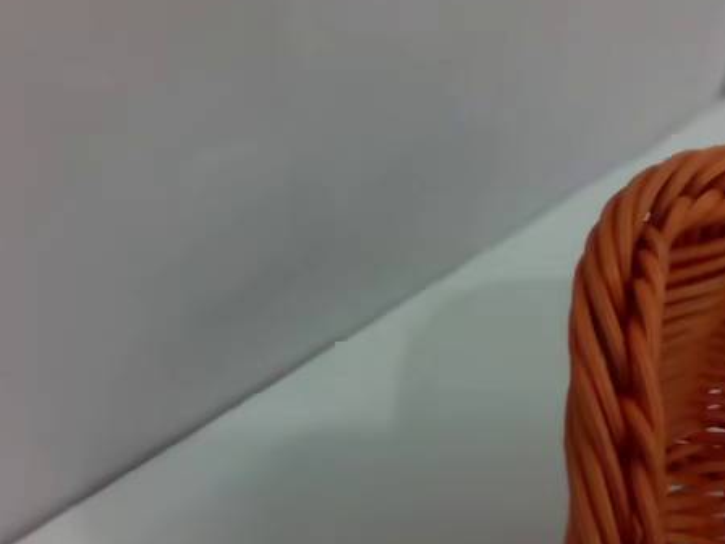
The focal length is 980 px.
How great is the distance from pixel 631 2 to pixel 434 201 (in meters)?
0.078

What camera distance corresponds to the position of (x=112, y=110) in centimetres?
19.4

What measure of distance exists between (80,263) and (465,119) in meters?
0.116

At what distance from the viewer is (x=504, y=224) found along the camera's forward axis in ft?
1.139

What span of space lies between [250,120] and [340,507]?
13.6cm

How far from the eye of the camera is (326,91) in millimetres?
231

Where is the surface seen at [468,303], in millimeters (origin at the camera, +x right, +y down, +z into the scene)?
(37, 11, 344)

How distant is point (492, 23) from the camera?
252 millimetres

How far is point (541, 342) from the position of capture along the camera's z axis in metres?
0.336

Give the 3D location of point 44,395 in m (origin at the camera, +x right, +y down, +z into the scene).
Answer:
(-0.083, 0.032, 0.254)

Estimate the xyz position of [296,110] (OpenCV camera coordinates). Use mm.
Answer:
(-15, -37, 230)

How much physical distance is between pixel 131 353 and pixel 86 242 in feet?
0.178

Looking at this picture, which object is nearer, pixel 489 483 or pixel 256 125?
pixel 256 125

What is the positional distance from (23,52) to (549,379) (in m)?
0.211

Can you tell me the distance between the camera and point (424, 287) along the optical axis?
34.7cm

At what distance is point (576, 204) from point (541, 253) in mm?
25

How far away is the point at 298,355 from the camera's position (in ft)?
1.073

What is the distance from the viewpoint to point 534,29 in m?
0.267

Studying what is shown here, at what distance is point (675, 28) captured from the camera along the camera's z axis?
314 mm

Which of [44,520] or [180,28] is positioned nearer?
[180,28]

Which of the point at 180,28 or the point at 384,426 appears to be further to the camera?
the point at 384,426
